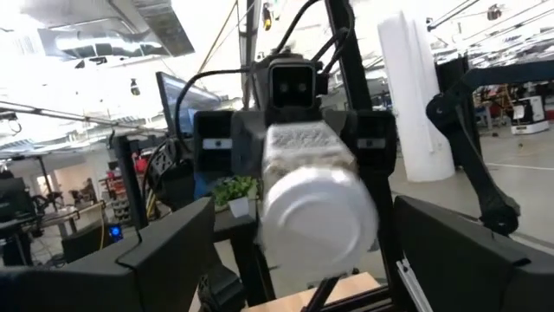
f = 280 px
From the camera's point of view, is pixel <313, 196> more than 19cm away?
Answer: Nope.
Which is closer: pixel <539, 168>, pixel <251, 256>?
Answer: Of pixel <539, 168> and pixel <251, 256>, the one in front from the camera's view is pixel <251, 256>.
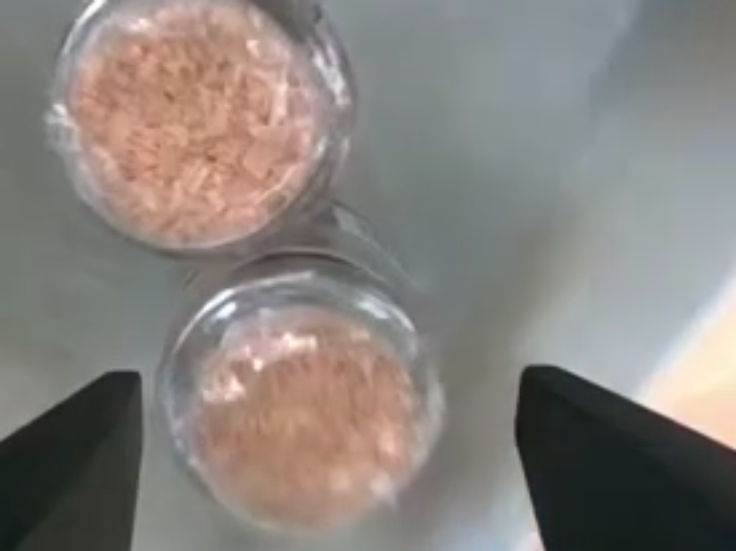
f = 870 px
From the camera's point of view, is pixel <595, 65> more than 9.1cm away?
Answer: Yep.
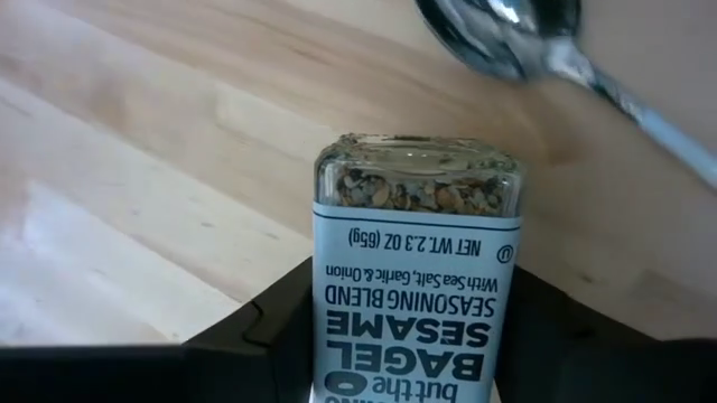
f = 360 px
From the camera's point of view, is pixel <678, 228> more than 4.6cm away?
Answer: Yep.
